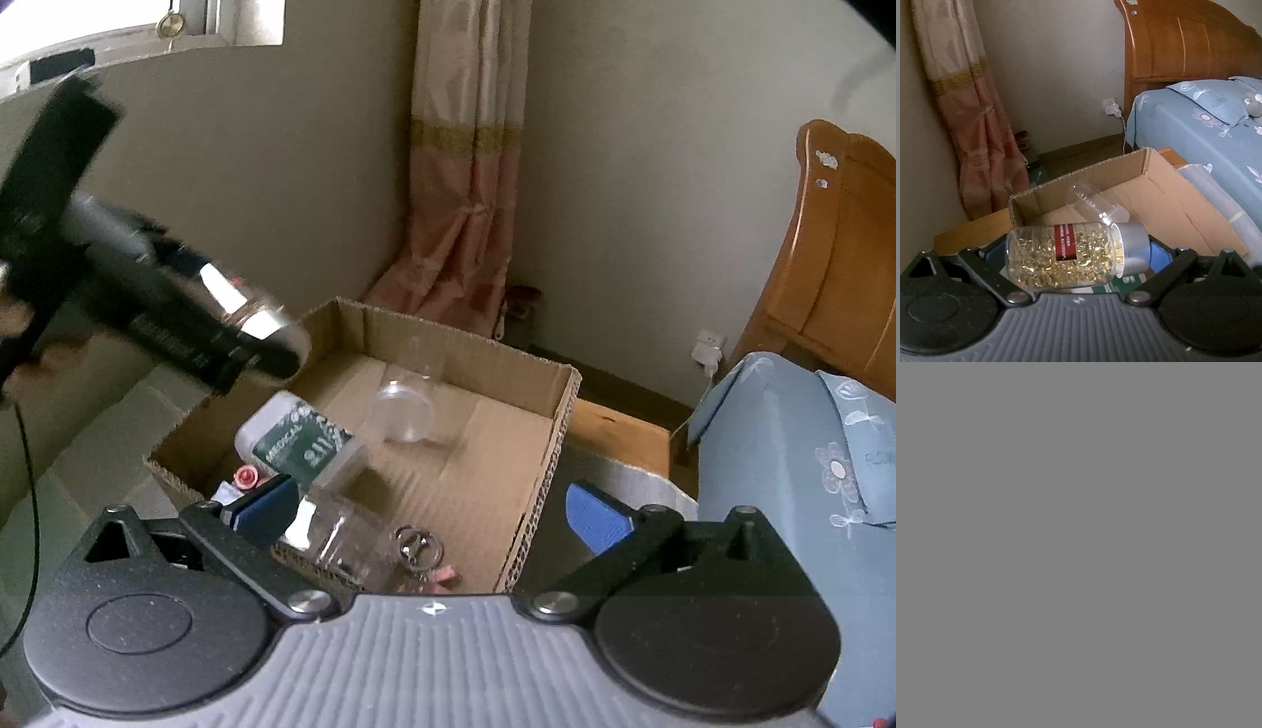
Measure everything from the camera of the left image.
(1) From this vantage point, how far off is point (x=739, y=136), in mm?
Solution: Roughly 673 mm.
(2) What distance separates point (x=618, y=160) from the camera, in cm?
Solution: Roughly 87.0 cm.
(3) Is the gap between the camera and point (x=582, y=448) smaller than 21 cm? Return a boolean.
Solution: False
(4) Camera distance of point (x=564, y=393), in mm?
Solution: Roughly 361 mm.
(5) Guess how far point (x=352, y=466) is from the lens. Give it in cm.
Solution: Roughly 28.5 cm.
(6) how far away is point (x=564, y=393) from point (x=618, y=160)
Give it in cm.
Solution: Roughly 84.1 cm.
